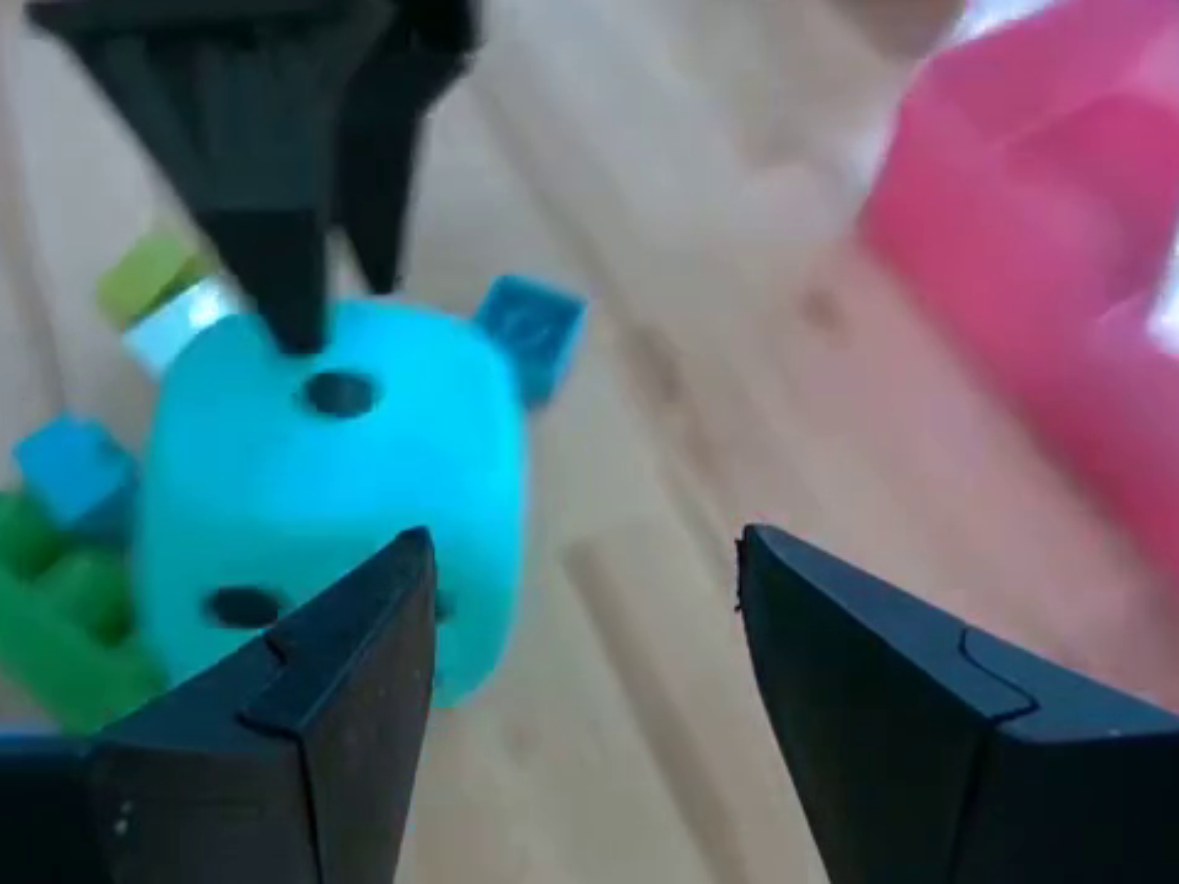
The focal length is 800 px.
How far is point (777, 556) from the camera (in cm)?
9.4
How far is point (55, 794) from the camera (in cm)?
3.5
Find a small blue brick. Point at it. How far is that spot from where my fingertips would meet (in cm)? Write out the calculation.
Where the fingertips would meet: pixel (606, 577), depth ≈ 10.9 cm
Small blue brick: pixel (529, 315), depth ≈ 26.5 cm
Forward = object depth − fingertip depth = 26.5 − 10.9 = 15.6 cm
Right of the fingertips ≈ -1.0 cm
Down from the fingertips ≈ -6.0 cm
Distance = √(forward² + right² + down²) = √(15.6² + (-1.0)² + (-6.0)²) = 16.7 cm
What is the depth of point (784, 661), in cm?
9.1
